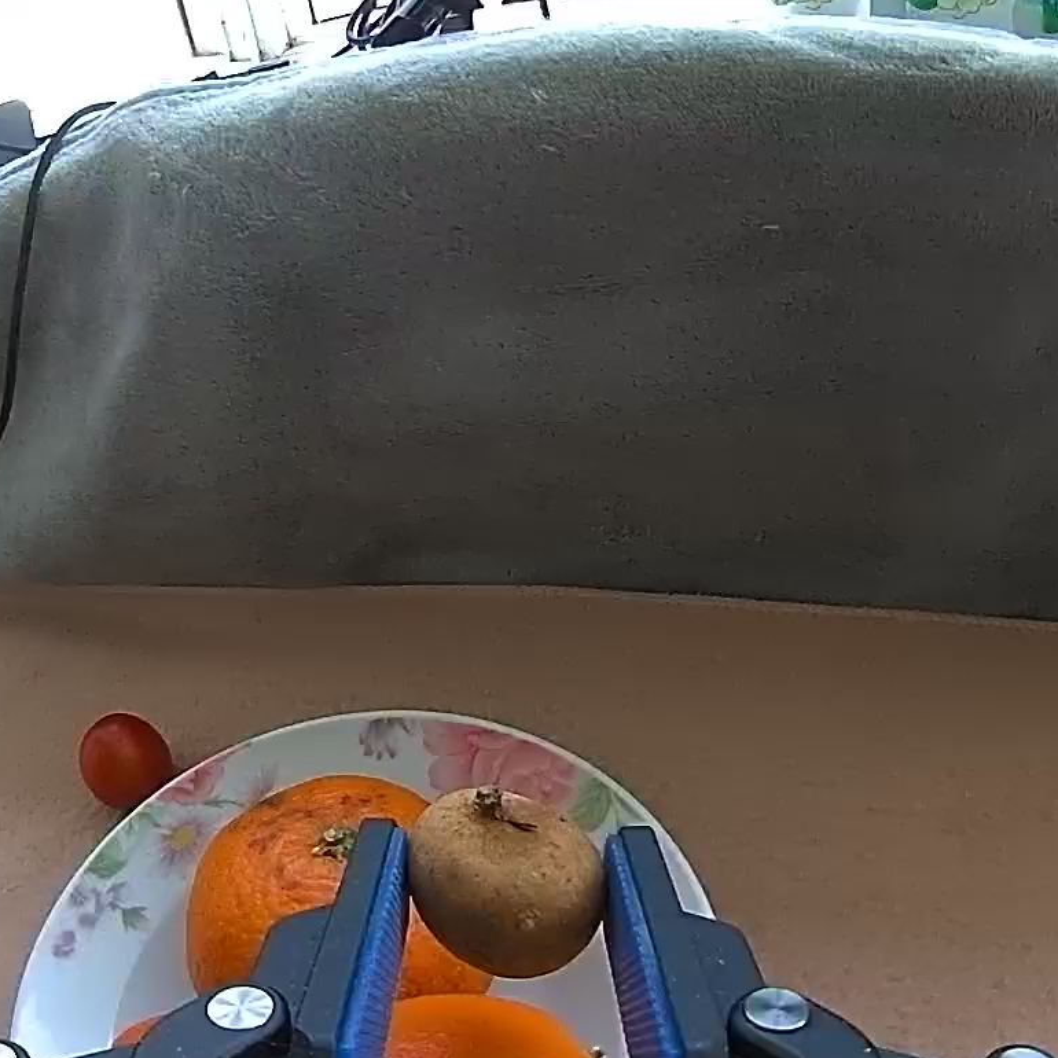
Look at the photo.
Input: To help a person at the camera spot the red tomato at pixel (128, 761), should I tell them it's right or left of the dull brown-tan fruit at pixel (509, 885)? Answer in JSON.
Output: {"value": "left"}
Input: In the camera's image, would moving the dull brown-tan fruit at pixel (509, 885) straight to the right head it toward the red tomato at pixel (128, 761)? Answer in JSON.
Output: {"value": "no"}
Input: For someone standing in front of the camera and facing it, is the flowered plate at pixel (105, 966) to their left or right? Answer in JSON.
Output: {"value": "right"}
